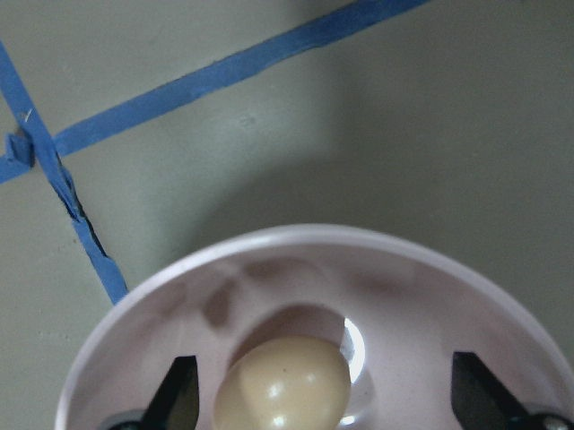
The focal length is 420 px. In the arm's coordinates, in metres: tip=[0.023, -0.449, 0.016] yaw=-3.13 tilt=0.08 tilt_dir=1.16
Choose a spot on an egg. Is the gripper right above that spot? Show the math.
Egg: at (290, 384)
Spot straight below the gripper: (321, 365)
Error right in the picture ≈ -0.011 m
Error up in the picture ≈ -0.002 m
Picture right, in the arm's axes = (cos(yaw), sin(yaw)) = (cos(-3.13), sin(-3.13)) = (-1.000, -0.012)
Picture up, in the arm's axes = (-sin(yaw), cos(yaw)) = (0.012, -1.000)
Move = error right × picture right + error up × picture up = -0.011 × (-1.000, -0.012) + (-0.002) × (0.012, -1.000) = (0.011, 0.002) m
Target = tip + move = (0.023, -0.449) + (0.011, 0.002) = (0.034, -0.447) m
Distance to move = √(0.011² + 0.002²) = 0.011 m
Lined up (within 0.02 m)? 0.011 < 0.02, so yes
